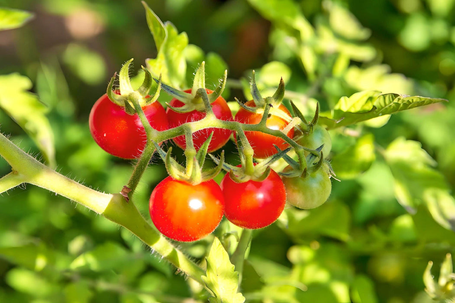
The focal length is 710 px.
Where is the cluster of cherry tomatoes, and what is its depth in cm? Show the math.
Location: (209, 196)
Endpoints: (91, 131), (322, 202)
Size in pixels = √((322 - 91)² + (202 - 131)²) = 242 px
Physical size ≈ 7.7 cm
Distance = focal length · physical size / size in pixels = 710 · 7.7 / 242 = 22.6 cm
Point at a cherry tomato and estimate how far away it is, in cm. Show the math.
Location: (123, 127)
Endpoints: (89, 127), (167, 127)
Size in pixels = 167 - 89 = 78 px
Physical size ≈ 2.5 cm
Distance = focal length · physical size / size in pixels = 710 · 2.5 / 78 = 22.8 cm
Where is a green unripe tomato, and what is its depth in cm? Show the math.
Location: (308, 189)
Endpoints: (286, 195), (331, 183)
Size in pixels = √((331 - 286)² + (195 - 183)²) = 47 px
Physical size ≈ 1.5 cm
Distance = focal length · physical size / size in pixels = 710 · 1.5 / 47 = 22.7 cm
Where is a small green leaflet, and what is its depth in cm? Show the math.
Location: (371, 107)
Endpoints: (319, 117), (446, 100)
Size in pixels = √((446 - 319)² + (117 - 100)²) = 128 px
Physical size ≈ 4.3 cm
Distance = focal length · physical size / size in pixels = 710 · 4.3 / 128 = 23.9 cm
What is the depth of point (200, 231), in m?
0.218
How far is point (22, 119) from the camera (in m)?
0.307
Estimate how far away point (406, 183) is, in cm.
28.6
